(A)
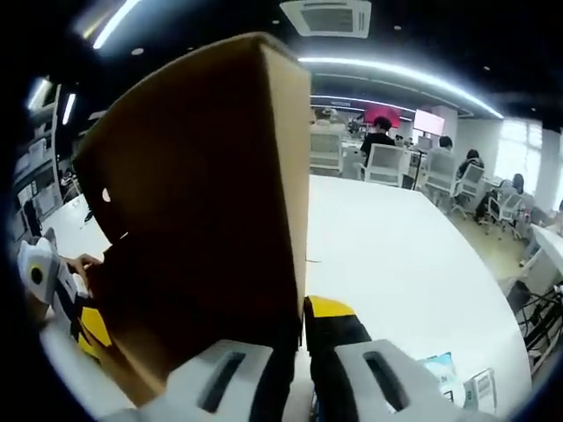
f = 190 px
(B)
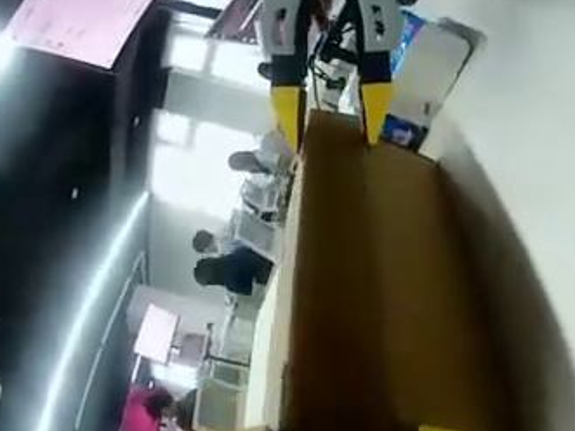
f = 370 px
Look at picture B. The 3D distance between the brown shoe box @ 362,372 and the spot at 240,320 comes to 2.928 metres.
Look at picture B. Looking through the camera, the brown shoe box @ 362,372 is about 0.114 metres away.
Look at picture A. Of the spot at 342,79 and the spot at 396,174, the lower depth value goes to the spot at 396,174.
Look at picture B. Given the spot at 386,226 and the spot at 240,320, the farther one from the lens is the spot at 240,320.
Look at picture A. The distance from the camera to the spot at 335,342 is 0.061 metres.
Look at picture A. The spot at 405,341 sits 0.165 metres from the camera.
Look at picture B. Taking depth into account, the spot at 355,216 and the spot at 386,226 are 0.018 metres apart.
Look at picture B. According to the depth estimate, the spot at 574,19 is 0.152 metres from the camera.
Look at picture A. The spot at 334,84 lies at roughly 3.532 metres from the camera.
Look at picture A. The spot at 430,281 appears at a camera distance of 0.256 metres.
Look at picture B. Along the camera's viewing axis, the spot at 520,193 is 0.178 metres out.
